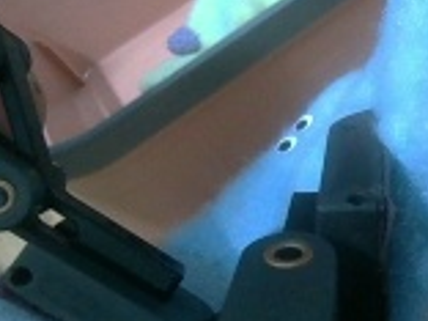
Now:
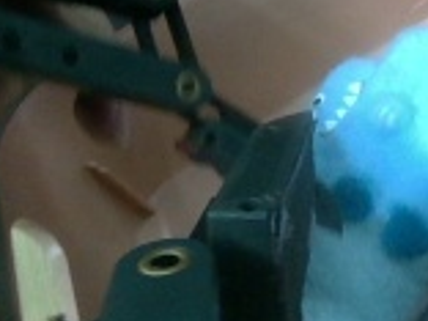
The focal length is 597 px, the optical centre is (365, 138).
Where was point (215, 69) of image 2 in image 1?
out of view
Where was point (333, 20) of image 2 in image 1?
out of view
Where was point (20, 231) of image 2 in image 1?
out of view
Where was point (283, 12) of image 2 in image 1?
out of view
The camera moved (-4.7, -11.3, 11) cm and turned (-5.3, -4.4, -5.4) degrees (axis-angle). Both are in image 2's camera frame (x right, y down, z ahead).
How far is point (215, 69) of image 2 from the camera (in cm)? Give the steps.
Same point in image 1: out of view, so can't triangulate
Depth ≈ 24.8 cm
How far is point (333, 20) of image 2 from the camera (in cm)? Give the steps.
Same point in image 1: out of view, so can't triangulate
Depth ≈ 25.9 cm
